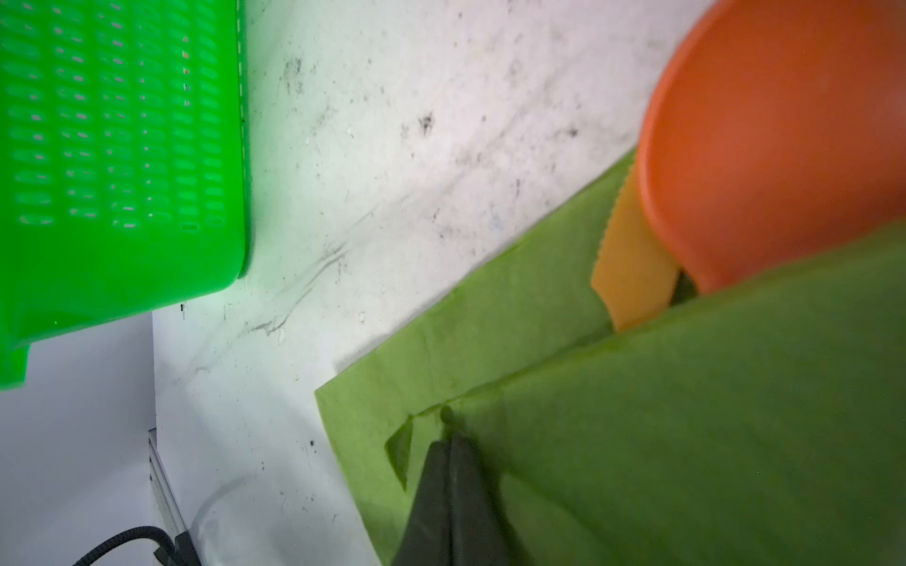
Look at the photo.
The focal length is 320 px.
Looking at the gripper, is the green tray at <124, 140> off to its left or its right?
left
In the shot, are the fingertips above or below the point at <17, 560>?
above
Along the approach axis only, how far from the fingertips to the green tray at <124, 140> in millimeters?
92
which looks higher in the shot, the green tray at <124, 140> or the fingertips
the green tray at <124, 140>
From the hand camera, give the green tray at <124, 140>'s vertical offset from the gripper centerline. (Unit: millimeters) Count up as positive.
74
